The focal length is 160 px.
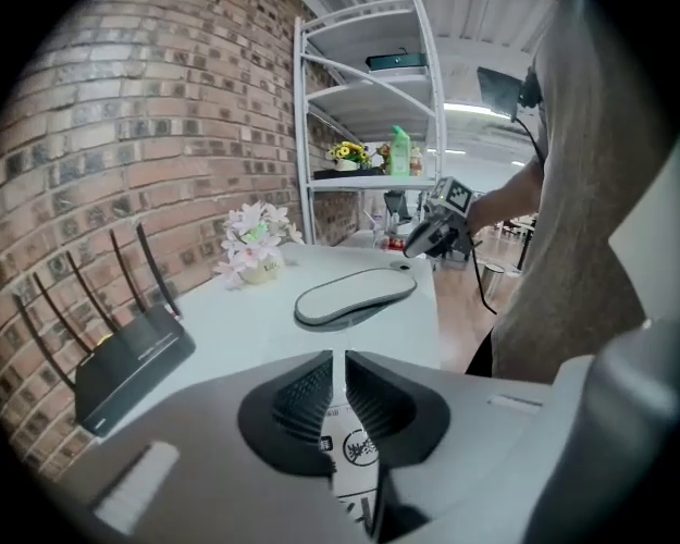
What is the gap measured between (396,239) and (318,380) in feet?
3.428

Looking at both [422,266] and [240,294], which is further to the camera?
[422,266]

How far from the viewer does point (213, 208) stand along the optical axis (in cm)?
40.4

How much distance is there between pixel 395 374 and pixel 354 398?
4.4 centimetres

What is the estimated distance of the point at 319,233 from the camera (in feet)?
3.239

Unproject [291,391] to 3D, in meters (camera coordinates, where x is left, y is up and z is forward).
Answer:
(0.022, -0.055, 0.064)

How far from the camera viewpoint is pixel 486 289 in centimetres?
147.2

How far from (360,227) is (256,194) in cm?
127.8

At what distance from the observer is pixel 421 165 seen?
0.781 metres

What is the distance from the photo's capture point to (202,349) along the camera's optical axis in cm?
21.4

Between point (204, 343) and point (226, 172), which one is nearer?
point (204, 343)

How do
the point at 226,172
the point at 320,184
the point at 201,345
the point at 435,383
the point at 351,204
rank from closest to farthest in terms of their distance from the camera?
the point at 435,383, the point at 201,345, the point at 226,172, the point at 320,184, the point at 351,204

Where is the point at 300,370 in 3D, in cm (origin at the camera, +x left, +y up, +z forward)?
(2.1, -5.3, 7.9)

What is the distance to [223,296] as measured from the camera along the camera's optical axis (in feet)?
1.167

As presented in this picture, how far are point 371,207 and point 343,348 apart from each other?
205.2cm

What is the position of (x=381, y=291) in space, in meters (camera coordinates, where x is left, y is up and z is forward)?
(-0.083, -0.038, 0.322)

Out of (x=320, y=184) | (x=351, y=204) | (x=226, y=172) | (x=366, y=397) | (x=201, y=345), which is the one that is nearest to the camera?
(x=366, y=397)

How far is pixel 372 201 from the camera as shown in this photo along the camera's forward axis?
2.019 metres

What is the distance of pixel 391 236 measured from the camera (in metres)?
1.042

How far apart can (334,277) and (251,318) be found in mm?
222

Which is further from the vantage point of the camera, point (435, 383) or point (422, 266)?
point (422, 266)

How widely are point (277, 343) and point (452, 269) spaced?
2504 millimetres

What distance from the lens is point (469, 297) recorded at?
149.9cm
